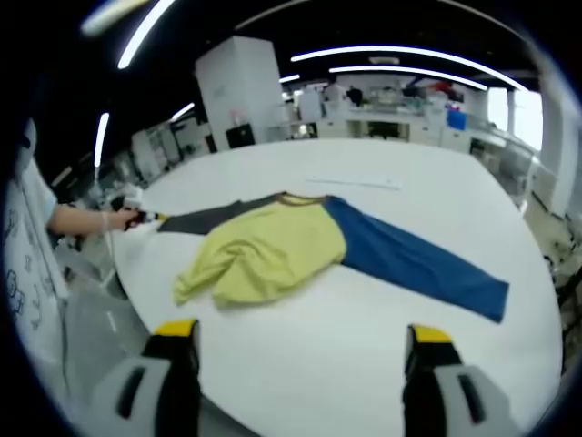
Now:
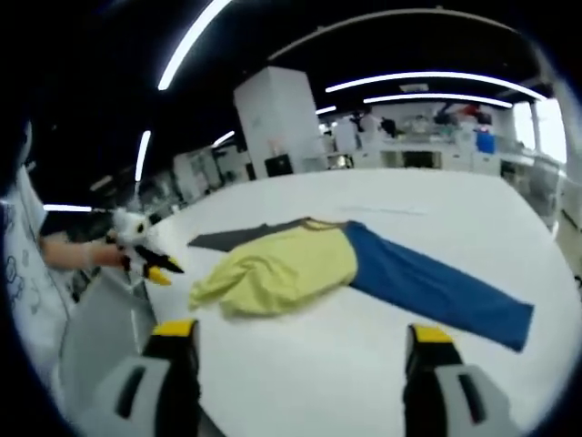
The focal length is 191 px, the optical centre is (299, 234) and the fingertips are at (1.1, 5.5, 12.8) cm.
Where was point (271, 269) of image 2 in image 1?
[259, 253]
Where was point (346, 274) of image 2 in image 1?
[336, 254]
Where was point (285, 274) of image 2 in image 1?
[274, 257]
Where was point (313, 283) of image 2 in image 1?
[306, 265]
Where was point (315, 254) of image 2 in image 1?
[299, 232]
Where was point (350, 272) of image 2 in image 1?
[340, 251]
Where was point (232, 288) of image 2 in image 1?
[222, 276]
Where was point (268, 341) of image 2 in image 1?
[265, 330]
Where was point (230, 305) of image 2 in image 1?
[223, 297]
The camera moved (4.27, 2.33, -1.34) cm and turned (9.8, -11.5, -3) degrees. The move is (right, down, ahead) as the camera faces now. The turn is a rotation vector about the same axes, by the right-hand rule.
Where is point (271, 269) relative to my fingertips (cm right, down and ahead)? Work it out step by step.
Match in image 1: (259, 253)
Lens distortion: small
Without the rotation = (259, 253) rotated by (-9.8, 11.5, 3) degrees = (296, 285)
Parallax in x = 296 - 271 = 25 px
Pixels from centre = 296 - 299 = -3 px
Depth = (focal length · move right - pixels from centre · move ahead) / parallax = (191 · 4.27 - (-3) · (-1.34)) / 25 = (815.57 - 4.02) / 25 = 811.55 / 25 = 32.5 cm
Right of the camera ≈ -4.9 cm
Down from the camera ≈ 6.2 cm
Offset = (right, down, depth) - fingertips = (-4.9, 6.2, 32.5) - (1.1, 5.5, 12.8) = (-6.0, 0.7, 19.7) cm
Would closing now pinch that exact spot? no
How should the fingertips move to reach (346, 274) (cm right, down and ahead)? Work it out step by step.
Match in image 1: (336, 254)
Lens distortion: small
Without the rotation = (336, 254) rotated by (-9.8, 11.5, 3) degrees = (378, 294)
Parallax in x = 378 - 346 = 32 px
Pixels from centre = 378 - 299 = 79 px
Depth = (focal length · move right - pixels from centre · move ahead) / parallax = (191 · 4.27 - 79 · (-1.34)) / 32 = (815.57 - (-105.86)) / 32 = 921.43 / 32 = 28.8 cm
Right of the camera ≈ 7.2 cm
Down from the camera ≈ 6.3 cm
Offset = (right, down, depth) - fingertips = (7.2, 6.3, 28.8) - (1.1, 5.5, 12.8) = (6.1, 0.8, 16.0) cm
Would closing now pinch that exact spot? no
